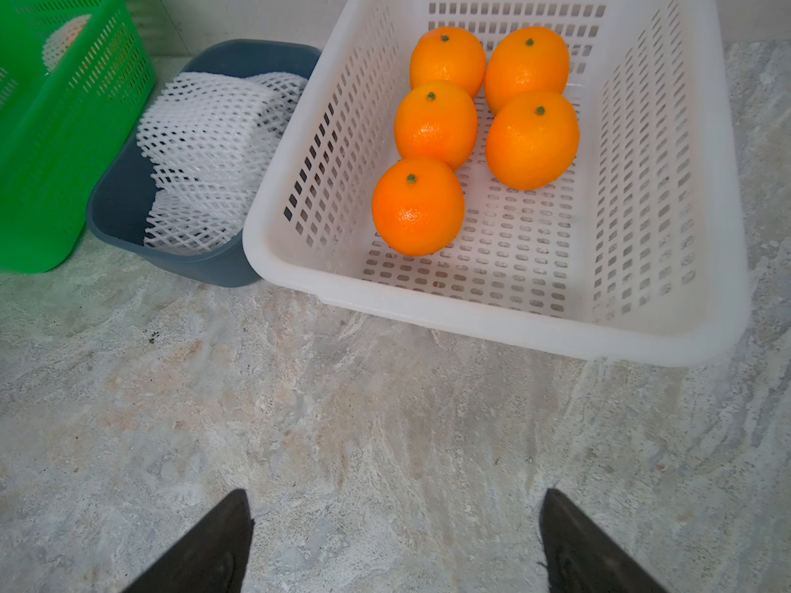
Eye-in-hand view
How far are you from the white basket at (495,318)? Measure from the fingertips.
10.2 cm
